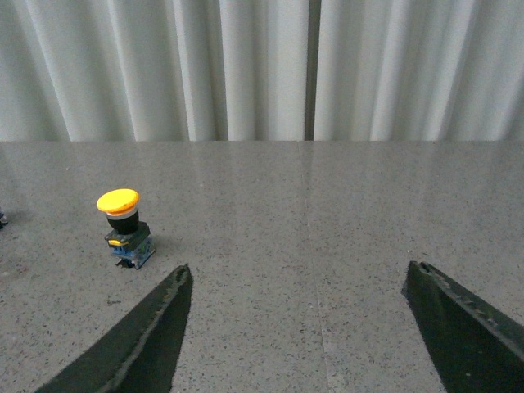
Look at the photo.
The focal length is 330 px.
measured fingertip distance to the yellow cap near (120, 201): 10 in
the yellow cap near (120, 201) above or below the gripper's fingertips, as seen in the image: above
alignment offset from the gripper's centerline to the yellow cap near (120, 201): left 6 in, down 3 in
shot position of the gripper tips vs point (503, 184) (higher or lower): lower
